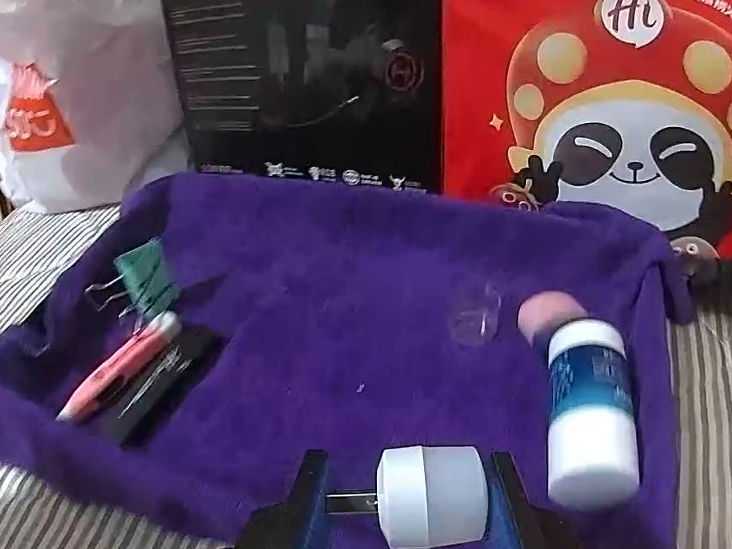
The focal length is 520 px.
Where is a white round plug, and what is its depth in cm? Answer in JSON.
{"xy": [429, 497], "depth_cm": 10.2}
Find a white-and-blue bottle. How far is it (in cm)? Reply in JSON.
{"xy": [591, 411], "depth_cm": 18.7}
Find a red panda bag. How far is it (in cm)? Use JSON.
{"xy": [642, 32], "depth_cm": 21.2}
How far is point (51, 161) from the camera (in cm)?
32.7
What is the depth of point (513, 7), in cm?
22.8
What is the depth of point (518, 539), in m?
0.086
